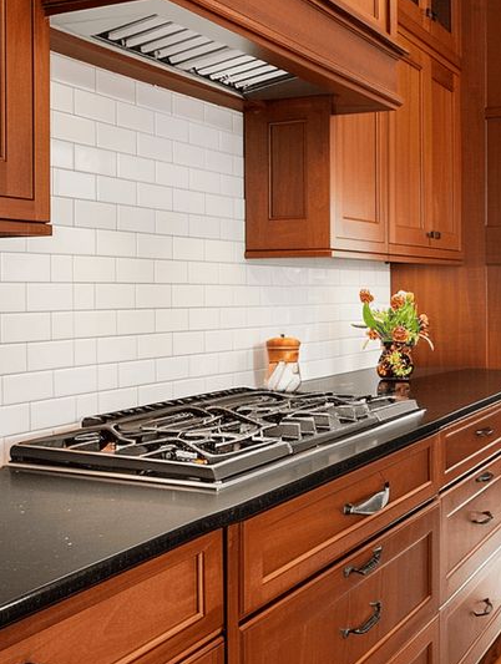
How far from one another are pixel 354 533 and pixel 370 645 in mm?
294

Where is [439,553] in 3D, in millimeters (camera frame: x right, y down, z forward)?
(499, 586, 2452)

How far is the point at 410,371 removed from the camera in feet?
11.1

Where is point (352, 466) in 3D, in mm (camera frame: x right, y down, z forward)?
(203, 270, 1865)

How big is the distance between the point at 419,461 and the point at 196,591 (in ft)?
3.38

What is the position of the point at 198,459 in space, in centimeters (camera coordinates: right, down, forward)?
(-9, 23, 167)

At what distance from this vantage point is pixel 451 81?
12.8 ft

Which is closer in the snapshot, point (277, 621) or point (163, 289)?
point (277, 621)

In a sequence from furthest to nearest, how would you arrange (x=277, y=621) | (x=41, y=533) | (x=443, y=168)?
(x=443, y=168) > (x=277, y=621) > (x=41, y=533)

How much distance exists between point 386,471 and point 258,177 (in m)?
1.14

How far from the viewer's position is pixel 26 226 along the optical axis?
152 centimetres

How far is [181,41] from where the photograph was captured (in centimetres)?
211

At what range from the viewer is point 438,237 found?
3.74m

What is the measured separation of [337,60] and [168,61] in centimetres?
41

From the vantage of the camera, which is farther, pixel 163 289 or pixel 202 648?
pixel 163 289

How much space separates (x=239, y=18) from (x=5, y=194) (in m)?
0.66

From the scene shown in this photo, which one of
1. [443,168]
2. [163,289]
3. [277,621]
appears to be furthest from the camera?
[443,168]

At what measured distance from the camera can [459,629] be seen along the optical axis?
265cm

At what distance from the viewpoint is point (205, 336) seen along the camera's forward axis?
267 cm

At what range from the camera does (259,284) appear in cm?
297

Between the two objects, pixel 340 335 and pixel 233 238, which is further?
pixel 340 335

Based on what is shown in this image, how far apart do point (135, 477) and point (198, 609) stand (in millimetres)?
315

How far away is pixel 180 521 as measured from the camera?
4.52 feet
